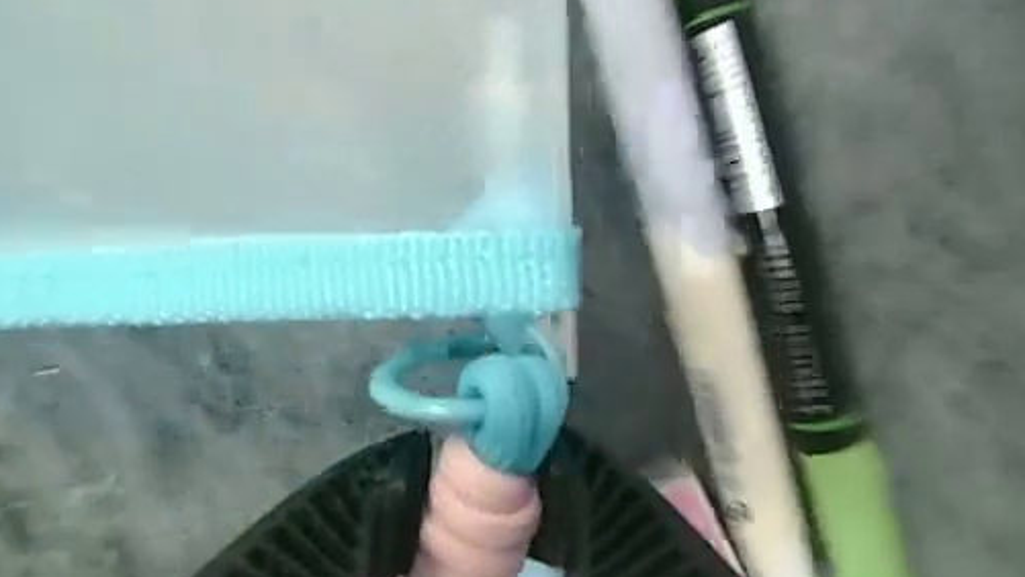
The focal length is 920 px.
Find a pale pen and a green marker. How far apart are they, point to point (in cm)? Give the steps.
Pale pen: at (670, 232), depth: about 14.8 cm
Green marker: at (764, 232), depth: about 14.5 cm
Offset in the image plane: about 1.4 cm
Depth offset = 14.8 - 14.5 = 0.3 cm
Distance = sqrt(offset in the image plane^2 + depth offset^2) = sqrt(1.4^2 + 0.3^2) = 1.4 cm
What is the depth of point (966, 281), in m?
0.153
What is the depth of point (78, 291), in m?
0.136
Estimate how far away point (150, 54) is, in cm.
14.5
